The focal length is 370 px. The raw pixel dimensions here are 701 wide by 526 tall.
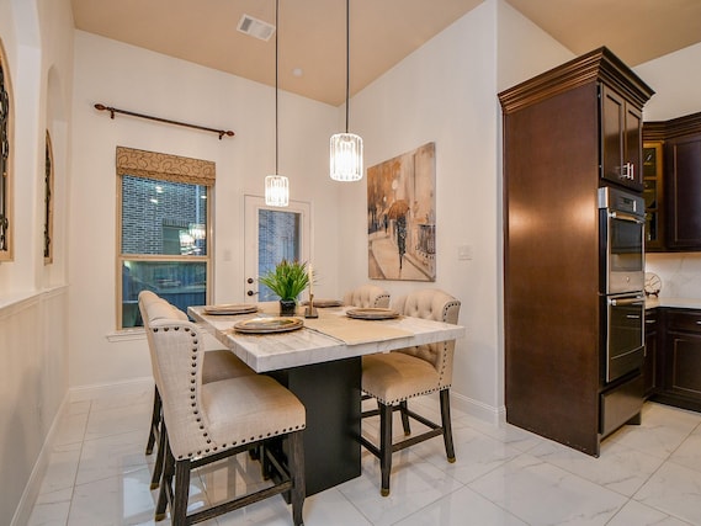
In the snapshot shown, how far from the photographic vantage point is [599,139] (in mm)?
2273

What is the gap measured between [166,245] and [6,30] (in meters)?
2.24

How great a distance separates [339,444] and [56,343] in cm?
223

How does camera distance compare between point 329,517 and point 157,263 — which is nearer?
point 329,517

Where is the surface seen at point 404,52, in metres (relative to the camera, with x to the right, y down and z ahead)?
(0.55, -2.12, 3.66)

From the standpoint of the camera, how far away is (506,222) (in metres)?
2.83

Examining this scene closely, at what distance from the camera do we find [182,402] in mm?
1458

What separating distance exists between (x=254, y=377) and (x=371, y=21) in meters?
3.07

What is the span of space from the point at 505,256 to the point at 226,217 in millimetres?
2935

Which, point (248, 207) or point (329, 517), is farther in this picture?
point (248, 207)

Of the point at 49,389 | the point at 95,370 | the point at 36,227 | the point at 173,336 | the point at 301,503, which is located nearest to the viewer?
the point at 173,336

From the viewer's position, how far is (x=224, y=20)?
10.7ft

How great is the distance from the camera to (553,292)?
2488 millimetres

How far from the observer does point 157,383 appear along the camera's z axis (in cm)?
179

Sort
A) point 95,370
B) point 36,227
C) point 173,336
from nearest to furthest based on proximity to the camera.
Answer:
point 173,336
point 36,227
point 95,370

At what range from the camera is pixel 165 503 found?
1780 mm

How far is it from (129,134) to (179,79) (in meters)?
0.80

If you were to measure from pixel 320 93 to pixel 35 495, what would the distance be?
4.40 metres

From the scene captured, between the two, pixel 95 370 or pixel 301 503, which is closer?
pixel 301 503

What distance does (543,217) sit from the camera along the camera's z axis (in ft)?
8.37

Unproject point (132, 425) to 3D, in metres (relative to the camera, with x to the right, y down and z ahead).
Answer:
(-1.66, 1.24, 2.86)

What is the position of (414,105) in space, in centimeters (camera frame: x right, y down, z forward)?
(65, -158, 365)

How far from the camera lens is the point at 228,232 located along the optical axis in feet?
13.6
